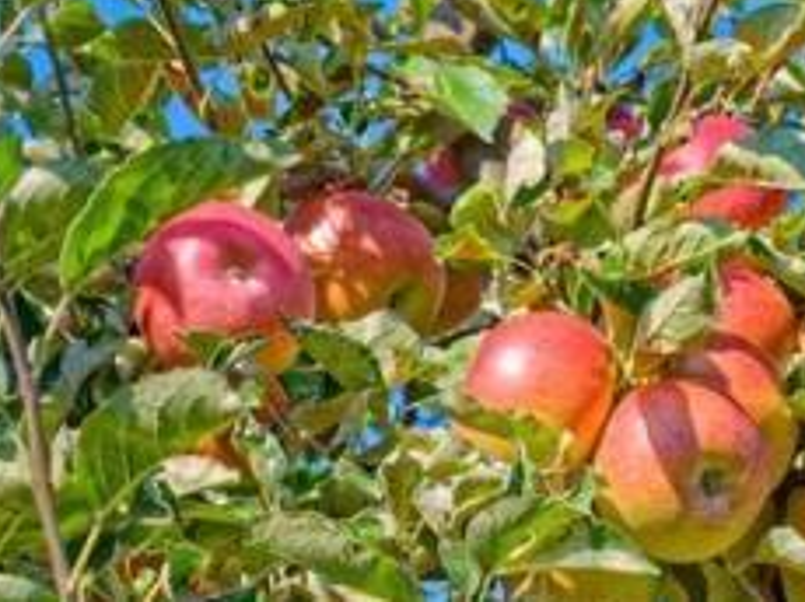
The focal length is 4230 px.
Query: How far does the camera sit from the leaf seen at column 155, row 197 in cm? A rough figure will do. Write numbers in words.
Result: One hundred fifty-seven centimetres.
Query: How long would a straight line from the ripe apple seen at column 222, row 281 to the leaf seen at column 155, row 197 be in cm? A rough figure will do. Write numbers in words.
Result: Twenty-three centimetres.
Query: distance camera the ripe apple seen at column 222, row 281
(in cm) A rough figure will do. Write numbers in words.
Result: One hundred seventy-nine centimetres.
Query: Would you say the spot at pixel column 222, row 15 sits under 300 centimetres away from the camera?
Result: Yes.
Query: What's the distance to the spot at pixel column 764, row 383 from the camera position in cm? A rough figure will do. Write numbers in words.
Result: One hundred seventy-five centimetres.
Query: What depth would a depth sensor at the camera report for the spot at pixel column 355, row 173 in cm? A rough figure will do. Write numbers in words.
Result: One hundred ninety-seven centimetres.
